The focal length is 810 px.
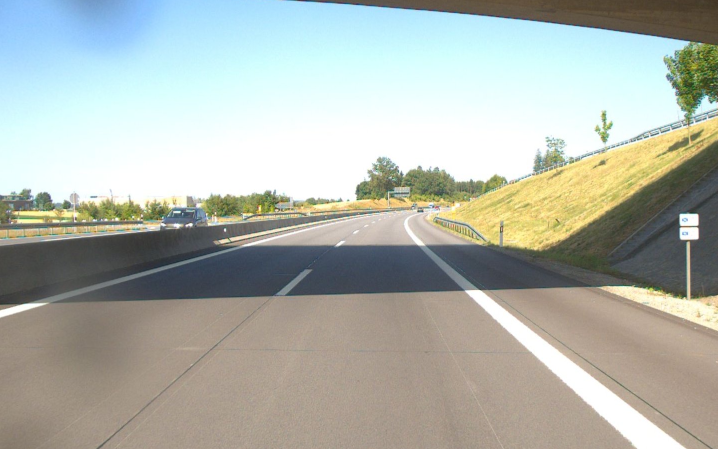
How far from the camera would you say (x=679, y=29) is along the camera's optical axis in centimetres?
2443

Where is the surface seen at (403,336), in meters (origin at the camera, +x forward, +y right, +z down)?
(9.81, 0.54, 1.29)

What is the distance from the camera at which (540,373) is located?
7.62 m

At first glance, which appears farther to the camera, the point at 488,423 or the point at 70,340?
the point at 70,340

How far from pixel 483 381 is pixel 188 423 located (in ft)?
9.18

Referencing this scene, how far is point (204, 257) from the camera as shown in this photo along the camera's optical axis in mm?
25094

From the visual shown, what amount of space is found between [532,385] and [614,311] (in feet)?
18.8

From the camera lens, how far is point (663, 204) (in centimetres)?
3068

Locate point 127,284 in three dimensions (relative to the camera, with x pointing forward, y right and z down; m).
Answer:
(16.03, -4.53, 1.12)

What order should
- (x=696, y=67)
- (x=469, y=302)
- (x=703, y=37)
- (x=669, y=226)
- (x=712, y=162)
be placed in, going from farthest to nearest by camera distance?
(x=696, y=67)
(x=712, y=162)
(x=669, y=226)
(x=703, y=37)
(x=469, y=302)

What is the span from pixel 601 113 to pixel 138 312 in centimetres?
6902

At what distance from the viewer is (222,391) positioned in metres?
6.86

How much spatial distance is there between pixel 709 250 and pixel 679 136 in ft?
153

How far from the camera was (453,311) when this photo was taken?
1223 cm

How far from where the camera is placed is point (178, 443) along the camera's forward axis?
210 inches

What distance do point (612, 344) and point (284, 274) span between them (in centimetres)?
1056

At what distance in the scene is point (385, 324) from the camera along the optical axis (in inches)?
430

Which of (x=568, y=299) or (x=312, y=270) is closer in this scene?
(x=568, y=299)

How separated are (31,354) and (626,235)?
25323 mm

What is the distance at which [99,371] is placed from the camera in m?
7.70

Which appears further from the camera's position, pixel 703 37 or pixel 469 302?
pixel 703 37

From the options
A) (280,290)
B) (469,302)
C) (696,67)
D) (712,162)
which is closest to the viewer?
(469,302)

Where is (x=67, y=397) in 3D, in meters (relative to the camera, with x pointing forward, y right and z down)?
(6.67, -2.36, 1.34)
